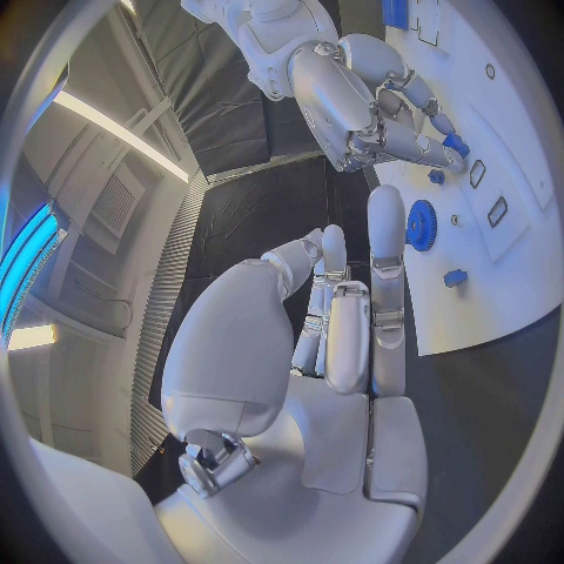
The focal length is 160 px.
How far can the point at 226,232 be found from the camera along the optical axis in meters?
1.044

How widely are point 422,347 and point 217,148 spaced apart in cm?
143.7

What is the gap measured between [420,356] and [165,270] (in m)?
1.643

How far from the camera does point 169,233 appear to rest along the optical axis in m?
1.340

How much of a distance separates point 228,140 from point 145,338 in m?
1.525

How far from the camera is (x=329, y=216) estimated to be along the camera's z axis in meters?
0.854

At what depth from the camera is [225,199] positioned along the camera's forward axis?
115.7 centimetres

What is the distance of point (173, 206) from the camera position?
1.537 m

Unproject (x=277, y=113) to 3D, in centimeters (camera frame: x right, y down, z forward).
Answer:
(-4.7, -98.7, 91.6)

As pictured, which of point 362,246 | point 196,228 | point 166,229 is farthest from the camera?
point 166,229

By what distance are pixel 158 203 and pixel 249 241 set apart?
5.895ft

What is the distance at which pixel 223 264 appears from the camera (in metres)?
0.968

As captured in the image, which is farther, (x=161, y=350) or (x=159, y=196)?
(x=159, y=196)

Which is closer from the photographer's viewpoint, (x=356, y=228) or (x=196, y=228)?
(x=356, y=228)

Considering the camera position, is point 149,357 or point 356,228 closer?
point 356,228

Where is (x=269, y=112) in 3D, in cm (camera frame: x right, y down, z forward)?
(-10.6, -99.1, 90.8)

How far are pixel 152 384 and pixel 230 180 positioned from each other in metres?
1.490

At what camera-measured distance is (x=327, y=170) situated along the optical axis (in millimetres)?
957

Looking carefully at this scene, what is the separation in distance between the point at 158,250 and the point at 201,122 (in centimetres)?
116.5

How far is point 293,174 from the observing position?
1.022m

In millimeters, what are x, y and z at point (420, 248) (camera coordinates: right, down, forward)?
(179, -36, 164)

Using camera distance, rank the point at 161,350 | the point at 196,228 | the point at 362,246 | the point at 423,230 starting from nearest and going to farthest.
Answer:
the point at 423,230 → the point at 362,246 → the point at 161,350 → the point at 196,228

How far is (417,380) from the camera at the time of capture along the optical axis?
0.598 ft
